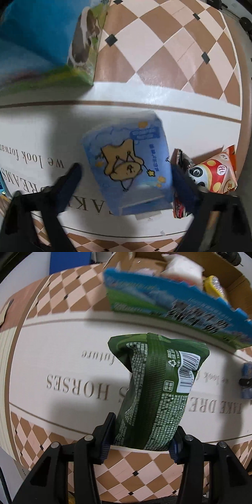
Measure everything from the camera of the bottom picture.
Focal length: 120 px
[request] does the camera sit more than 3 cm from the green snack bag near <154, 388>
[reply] yes
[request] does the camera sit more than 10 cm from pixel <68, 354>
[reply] yes
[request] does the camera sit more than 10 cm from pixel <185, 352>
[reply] no
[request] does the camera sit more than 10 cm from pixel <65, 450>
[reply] no
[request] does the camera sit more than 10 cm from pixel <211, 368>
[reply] yes
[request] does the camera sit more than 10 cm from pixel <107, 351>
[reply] yes
